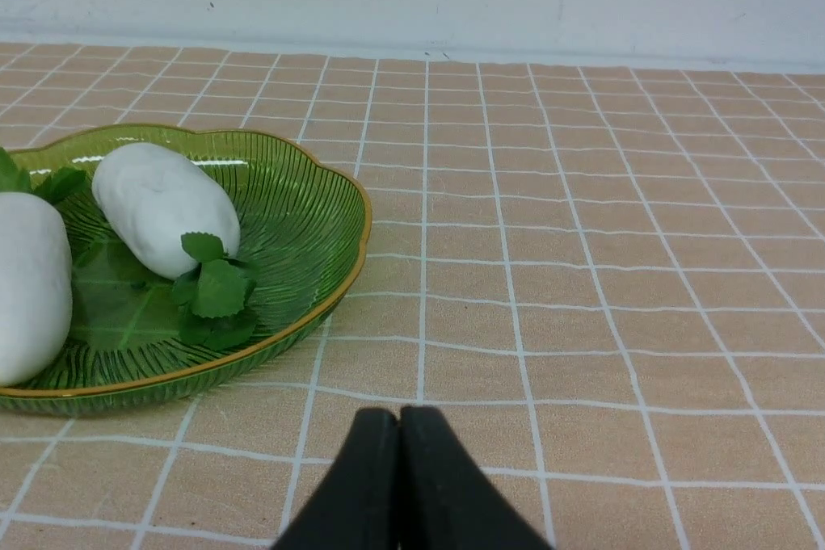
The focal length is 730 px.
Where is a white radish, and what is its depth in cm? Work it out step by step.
Position in the image: (162, 201)
Opposite edges: (125, 243), (207, 175)
Apparent size = √((207 − 125)² + (243 − 175)²) = 107 px
Real size ≈ 5.7 cm
Distance from the camera = focal length × real size ÷ apparent size = 730 × 5.7 ÷ 107 = 38.9 cm
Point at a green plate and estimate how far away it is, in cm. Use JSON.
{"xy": [123, 367], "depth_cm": 34.6}
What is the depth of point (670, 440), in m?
0.31
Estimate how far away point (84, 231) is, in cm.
44.2
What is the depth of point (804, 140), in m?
0.58
